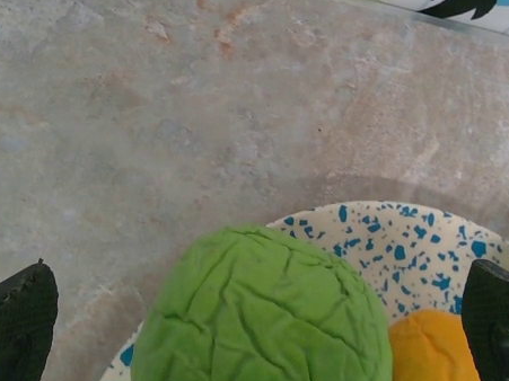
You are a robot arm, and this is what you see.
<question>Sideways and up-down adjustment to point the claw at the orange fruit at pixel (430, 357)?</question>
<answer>Shift it 51 millimetres right and 46 millimetres down.</answer>
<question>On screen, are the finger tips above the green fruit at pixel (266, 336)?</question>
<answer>Yes.</answer>
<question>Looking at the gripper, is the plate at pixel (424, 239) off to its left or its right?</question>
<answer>My answer: right.</answer>
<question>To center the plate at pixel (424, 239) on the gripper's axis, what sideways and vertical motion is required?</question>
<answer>Move 73 millimetres right and 56 millimetres down.</answer>
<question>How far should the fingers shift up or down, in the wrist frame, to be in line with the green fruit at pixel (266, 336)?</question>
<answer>Should be 14 millimetres down.</answer>
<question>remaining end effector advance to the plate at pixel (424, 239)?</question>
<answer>It's 80 millimetres.</answer>
